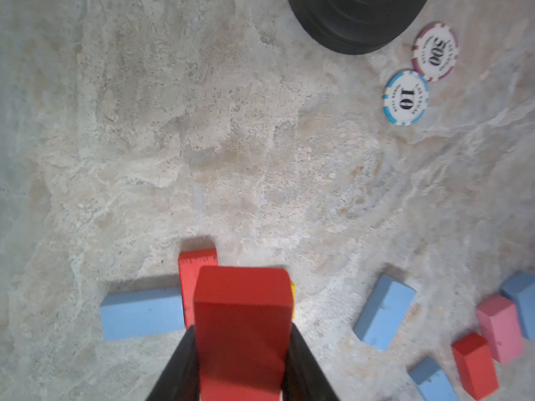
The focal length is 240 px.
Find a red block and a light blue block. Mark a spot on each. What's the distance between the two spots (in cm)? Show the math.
Red block: pixel (244, 300), depth ≈ 7.1 cm
Light blue block: pixel (521, 288), depth ≈ 23.6 cm
Difference in the image plane ≈ 27.9 cm
Depth difference = 23.6 - 7.1 = 16.5 cm
Distance = sqrt(difference in the image plane^2 + depth difference^2) = sqrt(27.9^2 + 16.5^2) = 32.4 cm
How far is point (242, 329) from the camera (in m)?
0.074
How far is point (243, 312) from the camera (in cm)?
7.2
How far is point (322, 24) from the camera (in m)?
0.165
